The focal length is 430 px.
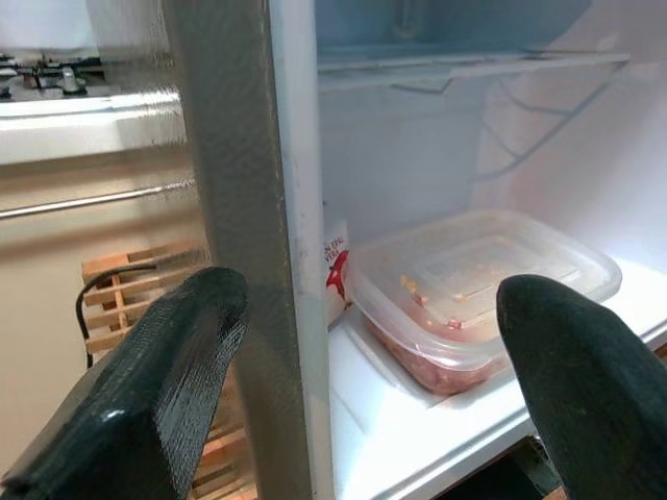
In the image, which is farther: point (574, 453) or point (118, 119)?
point (118, 119)

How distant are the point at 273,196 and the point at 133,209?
46.9cm

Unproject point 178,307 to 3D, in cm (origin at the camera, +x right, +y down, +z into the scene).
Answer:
(-2.7, 1.0, 7.2)

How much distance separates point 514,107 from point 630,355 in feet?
1.430

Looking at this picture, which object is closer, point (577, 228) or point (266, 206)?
point (266, 206)

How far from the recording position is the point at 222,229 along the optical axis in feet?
0.384

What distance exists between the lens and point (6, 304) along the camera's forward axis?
0.498 meters

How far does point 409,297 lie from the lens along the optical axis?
0.946 ft

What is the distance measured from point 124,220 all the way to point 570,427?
54.6 centimetres

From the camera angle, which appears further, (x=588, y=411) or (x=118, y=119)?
(x=118, y=119)

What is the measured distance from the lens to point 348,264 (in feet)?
1.015

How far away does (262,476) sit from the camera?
17.6 cm

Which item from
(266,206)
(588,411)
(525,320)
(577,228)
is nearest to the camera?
(588,411)

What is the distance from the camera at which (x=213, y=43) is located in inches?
3.76

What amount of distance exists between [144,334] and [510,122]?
45.8 centimetres

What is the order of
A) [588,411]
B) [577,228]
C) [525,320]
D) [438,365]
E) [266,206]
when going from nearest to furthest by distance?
[588,411] < [525,320] < [266,206] < [438,365] < [577,228]

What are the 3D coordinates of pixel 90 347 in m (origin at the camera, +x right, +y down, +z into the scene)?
(-0.236, 0.091, 0.399)

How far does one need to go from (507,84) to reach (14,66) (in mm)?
694

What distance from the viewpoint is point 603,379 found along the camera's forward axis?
6.4 cm

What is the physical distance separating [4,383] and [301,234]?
61.0 cm

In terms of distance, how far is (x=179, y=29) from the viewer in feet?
0.302

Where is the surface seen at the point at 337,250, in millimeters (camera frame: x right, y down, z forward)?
(-1, 0, 299)

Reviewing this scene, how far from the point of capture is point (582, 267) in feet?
1.061
